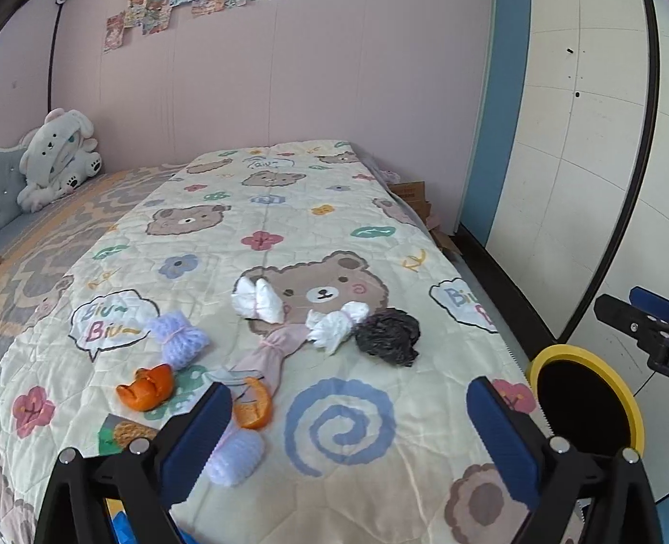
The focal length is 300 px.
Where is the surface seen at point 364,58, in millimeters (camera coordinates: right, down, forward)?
(145, -1176, 1299)

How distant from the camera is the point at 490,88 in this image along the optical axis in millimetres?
1289

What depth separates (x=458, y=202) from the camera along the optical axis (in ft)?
5.83

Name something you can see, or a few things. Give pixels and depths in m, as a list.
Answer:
- bear quilt (301,215): 0.711 m

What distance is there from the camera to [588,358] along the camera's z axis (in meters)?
0.37

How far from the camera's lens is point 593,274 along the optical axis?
0.73 meters

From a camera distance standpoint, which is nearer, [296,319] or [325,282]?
[296,319]

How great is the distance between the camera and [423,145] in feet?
5.19

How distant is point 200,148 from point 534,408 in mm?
1880

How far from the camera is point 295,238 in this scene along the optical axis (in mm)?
602

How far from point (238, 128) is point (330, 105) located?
1.743 ft

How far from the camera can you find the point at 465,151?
5.211 feet

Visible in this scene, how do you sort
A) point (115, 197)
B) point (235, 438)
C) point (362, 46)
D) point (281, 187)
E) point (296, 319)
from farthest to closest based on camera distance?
point (362, 46)
point (115, 197)
point (281, 187)
point (296, 319)
point (235, 438)

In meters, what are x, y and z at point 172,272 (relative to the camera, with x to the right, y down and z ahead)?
(-0.290, -0.005, 0.474)

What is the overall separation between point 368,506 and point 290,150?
155.6 centimetres

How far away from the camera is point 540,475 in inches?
1.91

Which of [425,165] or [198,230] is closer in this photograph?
[198,230]

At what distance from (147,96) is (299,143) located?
104.6 cm
